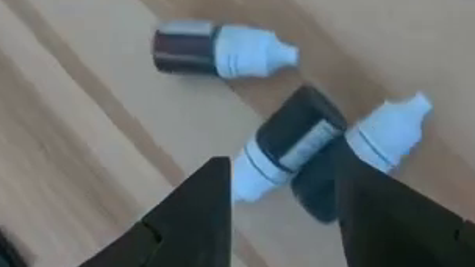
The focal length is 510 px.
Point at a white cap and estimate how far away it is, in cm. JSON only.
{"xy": [385, 135], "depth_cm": 14.8}
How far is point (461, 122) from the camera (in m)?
0.152
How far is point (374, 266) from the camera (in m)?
0.084
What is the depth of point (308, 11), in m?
0.169
